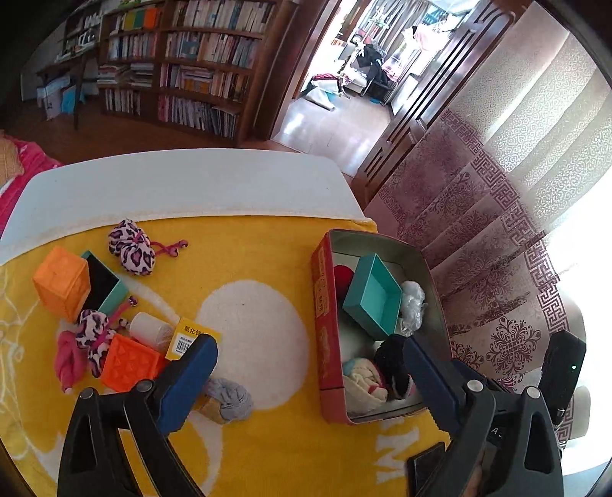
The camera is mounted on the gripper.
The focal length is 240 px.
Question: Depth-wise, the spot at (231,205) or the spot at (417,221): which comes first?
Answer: The spot at (231,205).

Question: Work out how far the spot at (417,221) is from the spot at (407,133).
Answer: 758mm.

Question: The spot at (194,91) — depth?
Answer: 1120mm.

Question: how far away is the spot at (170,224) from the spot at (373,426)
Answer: 387mm.

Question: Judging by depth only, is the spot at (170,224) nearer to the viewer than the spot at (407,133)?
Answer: Yes.

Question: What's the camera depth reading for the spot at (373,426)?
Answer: 243mm.

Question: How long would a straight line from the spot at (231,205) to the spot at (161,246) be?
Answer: 130mm.

